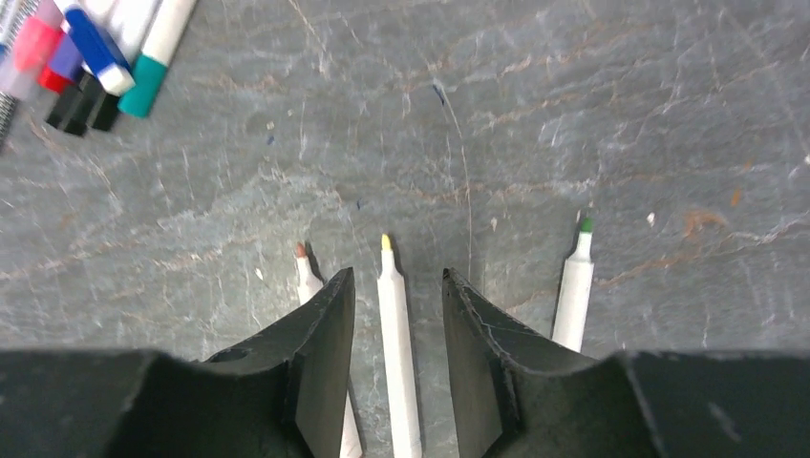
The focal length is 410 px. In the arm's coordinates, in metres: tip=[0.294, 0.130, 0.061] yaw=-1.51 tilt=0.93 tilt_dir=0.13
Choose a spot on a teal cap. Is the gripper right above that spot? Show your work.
Teal cap: at (136, 102)
Where the gripper would land: (409, 268)
Offset right in the image ≈ -0.136 m
Offset up in the image ≈ 0.082 m
Image right, in the arm's axes = (cos(yaw), sin(yaw)) = (cos(-1.51), sin(-1.51)) = (0.061, -0.998)
Image up, in the arm's axes = (-sin(yaw), cos(yaw)) = (0.998, 0.061)
Move = offset right · image right + offset up · image up = -0.136 · (0.061, -0.998) + 0.082 · (0.998, 0.061) = (0.074, 0.141) m
Target = tip + move = (0.294, 0.130) + (0.074, 0.141) = (0.368, 0.271) m
Length of the move = √(0.074² + 0.141²) = 0.159 m
Lined up (within 0.02 m)? 0.159 ≥ 0.02, so no
